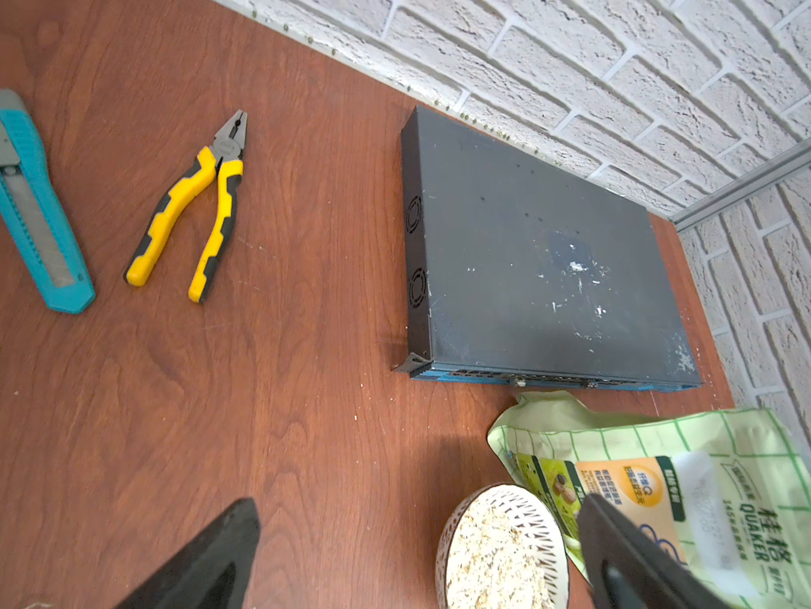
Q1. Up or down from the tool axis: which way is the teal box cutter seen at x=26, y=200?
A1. Move the gripper up.

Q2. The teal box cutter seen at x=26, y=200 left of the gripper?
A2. Yes.

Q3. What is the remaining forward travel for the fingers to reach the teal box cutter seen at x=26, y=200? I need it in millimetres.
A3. 173 mm more.

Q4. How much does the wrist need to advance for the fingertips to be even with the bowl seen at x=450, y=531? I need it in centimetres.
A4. About 8.7 cm along the axis.

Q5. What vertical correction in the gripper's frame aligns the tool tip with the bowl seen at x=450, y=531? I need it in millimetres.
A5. It's 147 mm down.

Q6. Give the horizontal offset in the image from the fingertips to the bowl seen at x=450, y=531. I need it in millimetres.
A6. Should be 21 mm to the right.

